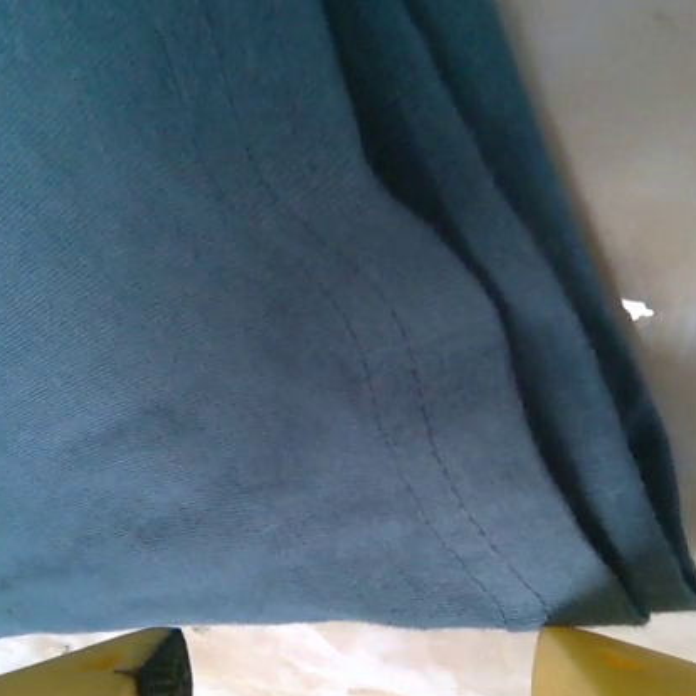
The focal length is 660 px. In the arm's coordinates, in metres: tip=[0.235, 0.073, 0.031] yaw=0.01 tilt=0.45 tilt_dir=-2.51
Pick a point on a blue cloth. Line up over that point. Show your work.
Blue cloth: at (216, 323)
Where the gripper would land: (393, 581)
Offset right in the picture ≈ -0.028 m
Offset up in the picture ≈ 0.038 m
Picture right, in the arm's axes = (cos(yaw), sin(yaw)) = (cos(0.01), sin(0.01)) = (1.000, 0.010)
Picture up, in the arm's axes = (-sin(yaw), cos(yaw)) = (-0.010, 1.000)
Move = offset right × picture right + offset up × picture up = -0.028 × (1.000, 0.010) + 0.038 × (-0.010, 1.000) = (-0.028, 0.038) m
Goal = tip + move = (0.235, 0.073) + (-0.028, 0.038) = (0.207, 0.111) m
Distance to move = √((-0.028)² + 0.038²) = 0.047 m
Already lined up (within 0.02 m)? 0.047 ≥ 0.02, so no
